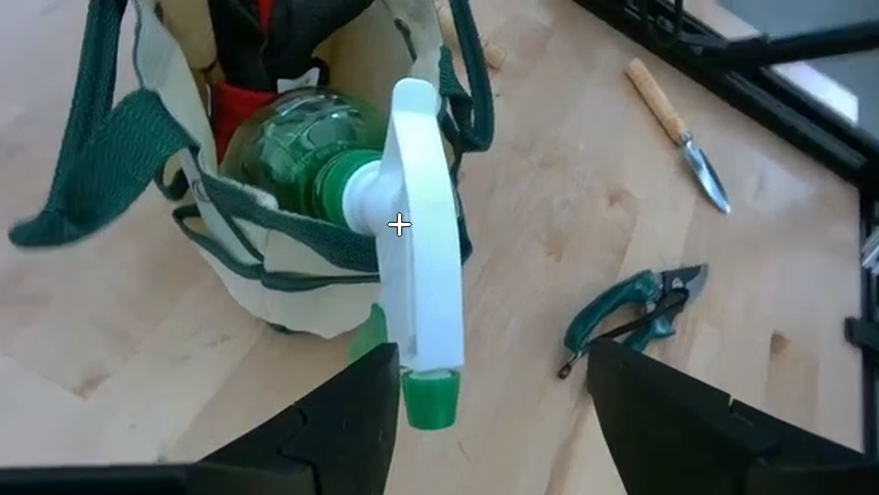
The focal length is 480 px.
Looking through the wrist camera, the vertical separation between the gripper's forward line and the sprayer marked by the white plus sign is 1.0 inches up.
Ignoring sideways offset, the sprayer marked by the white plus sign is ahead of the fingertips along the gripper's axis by 1.0 inches.
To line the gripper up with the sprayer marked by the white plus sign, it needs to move 0.9 inches left.
